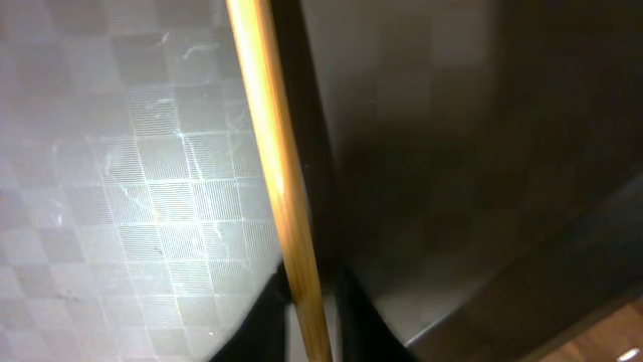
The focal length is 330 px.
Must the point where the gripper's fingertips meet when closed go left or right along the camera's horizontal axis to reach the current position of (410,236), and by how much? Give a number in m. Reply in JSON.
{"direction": "right", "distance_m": 0.027}

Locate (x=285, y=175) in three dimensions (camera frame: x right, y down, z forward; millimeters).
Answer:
(-7, -1, 74)

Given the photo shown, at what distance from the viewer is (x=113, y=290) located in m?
0.104

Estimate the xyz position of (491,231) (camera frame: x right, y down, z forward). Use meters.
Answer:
(0.049, 0.015, 0.092)

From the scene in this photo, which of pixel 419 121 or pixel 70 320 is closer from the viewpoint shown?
pixel 419 121

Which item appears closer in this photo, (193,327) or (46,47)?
(46,47)

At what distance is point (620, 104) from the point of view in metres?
0.080

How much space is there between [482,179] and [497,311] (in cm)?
4.5

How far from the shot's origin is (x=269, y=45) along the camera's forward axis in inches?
2.67

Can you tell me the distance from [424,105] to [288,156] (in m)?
0.037

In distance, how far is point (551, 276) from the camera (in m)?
0.096

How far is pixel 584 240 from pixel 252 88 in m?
0.099

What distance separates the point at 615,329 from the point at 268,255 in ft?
0.361

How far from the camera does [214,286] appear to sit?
102 millimetres

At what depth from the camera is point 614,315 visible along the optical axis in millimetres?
99

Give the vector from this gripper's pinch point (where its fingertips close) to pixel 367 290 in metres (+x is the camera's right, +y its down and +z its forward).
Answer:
(0.015, -0.001, 0.005)

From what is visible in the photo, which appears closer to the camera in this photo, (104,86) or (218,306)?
(104,86)

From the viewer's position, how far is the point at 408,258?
9.6 cm

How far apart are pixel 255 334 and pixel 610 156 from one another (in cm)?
9.8

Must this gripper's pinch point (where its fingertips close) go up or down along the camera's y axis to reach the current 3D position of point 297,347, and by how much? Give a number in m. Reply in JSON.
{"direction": "down", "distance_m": 0.020}

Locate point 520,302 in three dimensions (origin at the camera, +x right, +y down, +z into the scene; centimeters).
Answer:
(6.2, 3.8, 9.9)

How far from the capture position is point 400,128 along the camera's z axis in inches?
3.29

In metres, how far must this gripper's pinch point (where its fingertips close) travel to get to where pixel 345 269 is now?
0.012

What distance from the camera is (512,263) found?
0.312ft

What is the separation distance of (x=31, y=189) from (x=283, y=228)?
77 millimetres
